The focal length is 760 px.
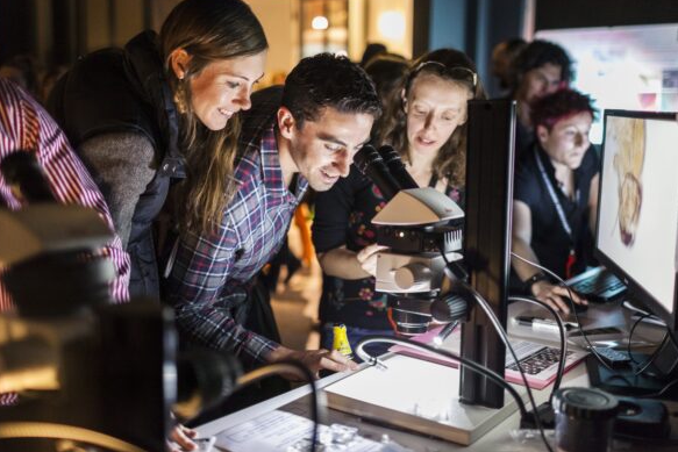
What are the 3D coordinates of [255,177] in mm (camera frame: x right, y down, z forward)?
(-189, -110, 1706)

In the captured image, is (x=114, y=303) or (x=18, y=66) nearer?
(x=114, y=303)

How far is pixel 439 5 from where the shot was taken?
5.11 m

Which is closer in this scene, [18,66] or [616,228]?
[616,228]

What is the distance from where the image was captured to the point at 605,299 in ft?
6.68

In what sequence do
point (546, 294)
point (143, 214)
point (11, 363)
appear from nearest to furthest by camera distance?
point (11, 363), point (143, 214), point (546, 294)

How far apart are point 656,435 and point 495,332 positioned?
11.2 inches

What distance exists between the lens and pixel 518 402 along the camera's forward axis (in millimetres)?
1215

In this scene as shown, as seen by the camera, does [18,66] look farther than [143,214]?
Yes

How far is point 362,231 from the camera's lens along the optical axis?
2.05 metres

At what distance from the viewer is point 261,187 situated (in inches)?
67.3

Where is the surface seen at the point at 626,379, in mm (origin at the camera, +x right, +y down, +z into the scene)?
(540, 288, 1438)

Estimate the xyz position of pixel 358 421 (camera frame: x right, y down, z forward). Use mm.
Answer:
(33, 323, 1259)

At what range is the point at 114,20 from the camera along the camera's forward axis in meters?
5.83

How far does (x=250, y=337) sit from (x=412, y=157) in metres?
0.75

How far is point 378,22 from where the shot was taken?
314 inches

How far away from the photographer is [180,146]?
1.73 meters

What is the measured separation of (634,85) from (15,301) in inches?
174

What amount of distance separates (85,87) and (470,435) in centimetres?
103

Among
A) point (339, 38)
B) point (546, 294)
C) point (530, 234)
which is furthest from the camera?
point (339, 38)

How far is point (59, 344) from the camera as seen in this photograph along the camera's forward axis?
0.61 metres

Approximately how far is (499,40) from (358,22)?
2893 millimetres

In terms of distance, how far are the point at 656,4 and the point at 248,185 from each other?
3741mm
